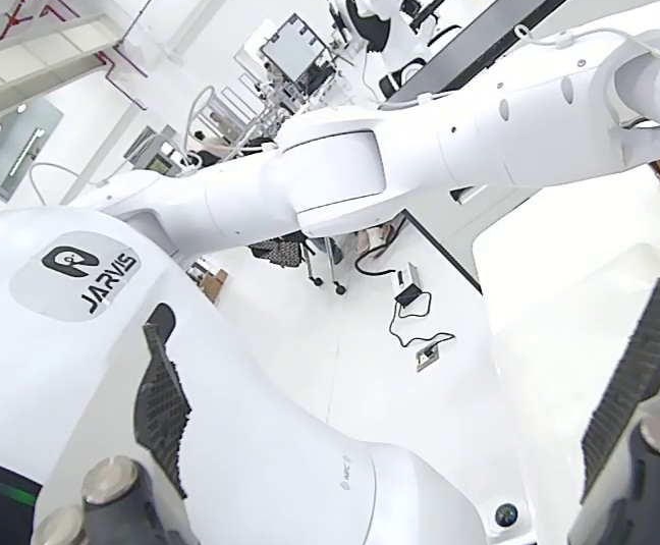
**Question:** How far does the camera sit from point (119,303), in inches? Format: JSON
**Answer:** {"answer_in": 15}

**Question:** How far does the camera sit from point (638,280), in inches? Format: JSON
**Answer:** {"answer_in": 21}

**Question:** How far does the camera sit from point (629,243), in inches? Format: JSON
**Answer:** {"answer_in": 23}

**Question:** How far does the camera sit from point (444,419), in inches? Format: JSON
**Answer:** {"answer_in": 71}

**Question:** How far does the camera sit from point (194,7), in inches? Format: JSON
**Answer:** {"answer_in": 224}

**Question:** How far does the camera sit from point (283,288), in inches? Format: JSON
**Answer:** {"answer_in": 163}

